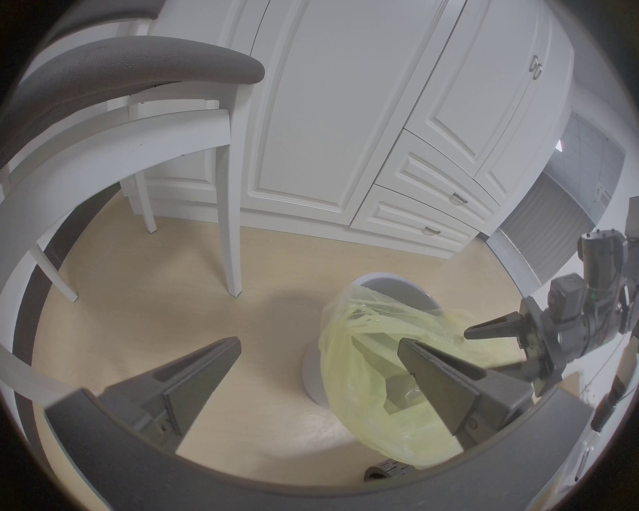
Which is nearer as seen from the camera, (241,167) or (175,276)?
(241,167)

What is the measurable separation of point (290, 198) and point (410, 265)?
23.65 inches

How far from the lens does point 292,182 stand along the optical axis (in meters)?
0.46

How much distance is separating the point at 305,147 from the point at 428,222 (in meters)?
0.57

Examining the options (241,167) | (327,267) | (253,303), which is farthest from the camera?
(327,267)

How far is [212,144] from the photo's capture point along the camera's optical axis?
13.6cm

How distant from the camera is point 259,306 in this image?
405 mm

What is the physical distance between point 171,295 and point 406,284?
20.21 inches

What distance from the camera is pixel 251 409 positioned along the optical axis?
250 millimetres

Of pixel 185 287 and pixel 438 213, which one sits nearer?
pixel 185 287

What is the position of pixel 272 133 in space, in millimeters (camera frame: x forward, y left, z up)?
(351, 112, 293)

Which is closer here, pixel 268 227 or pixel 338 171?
pixel 338 171

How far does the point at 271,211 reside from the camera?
0.52 meters

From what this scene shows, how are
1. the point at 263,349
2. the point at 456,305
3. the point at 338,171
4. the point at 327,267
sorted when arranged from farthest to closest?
the point at 456,305, the point at 327,267, the point at 338,171, the point at 263,349

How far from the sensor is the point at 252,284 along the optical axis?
1.437ft

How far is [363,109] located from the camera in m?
0.33

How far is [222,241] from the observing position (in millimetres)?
272

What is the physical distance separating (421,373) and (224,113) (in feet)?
0.83

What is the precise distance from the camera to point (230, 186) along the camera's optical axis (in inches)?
7.85

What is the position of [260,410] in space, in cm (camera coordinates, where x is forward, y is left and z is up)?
(25.5, 11.5, -30.0)

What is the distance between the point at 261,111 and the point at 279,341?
1.725 feet

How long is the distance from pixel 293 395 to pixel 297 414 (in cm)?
4.1

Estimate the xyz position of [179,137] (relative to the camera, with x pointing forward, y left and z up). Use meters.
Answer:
(0.099, 0.115, 0.097)
